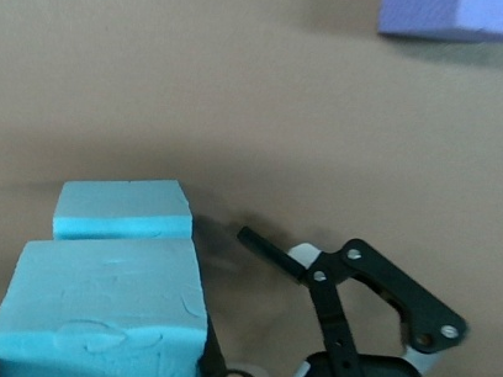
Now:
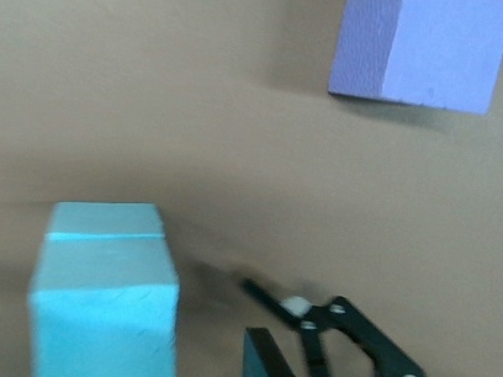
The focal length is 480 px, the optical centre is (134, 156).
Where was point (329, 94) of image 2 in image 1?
[379, 35]
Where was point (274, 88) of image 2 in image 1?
[312, 31]
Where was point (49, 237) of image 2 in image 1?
[54, 223]
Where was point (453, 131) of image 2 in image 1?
out of view
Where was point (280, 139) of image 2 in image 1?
[322, 93]
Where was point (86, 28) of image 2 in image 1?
out of view
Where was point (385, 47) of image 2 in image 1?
out of view
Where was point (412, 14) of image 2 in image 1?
out of view
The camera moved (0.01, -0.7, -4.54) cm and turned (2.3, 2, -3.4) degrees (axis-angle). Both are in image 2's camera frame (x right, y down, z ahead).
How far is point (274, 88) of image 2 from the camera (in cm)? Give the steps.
In image 1: (312, 31)
Lens distortion: small
With the camera's turn undone = (312, 31) rotated by (-2.3, -2, 3.4) degrees = (298, 63)
Shift in y = 63 - 88 = -25 px
Pixels from centre = 63 - 156 = -93 px
Depth = (focal length · move down - pixels from centre · move ahead) / shift = (480 · (-0.7) - (-93) · (-4.54)) / (-25) = (-336 - 422.22) / (-25) = -758.22 / (-25) = 30.3 cm
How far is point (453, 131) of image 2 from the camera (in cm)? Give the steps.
In image 1: out of view, so can't triangulate
Depth by eye ≈ 31.2 cm
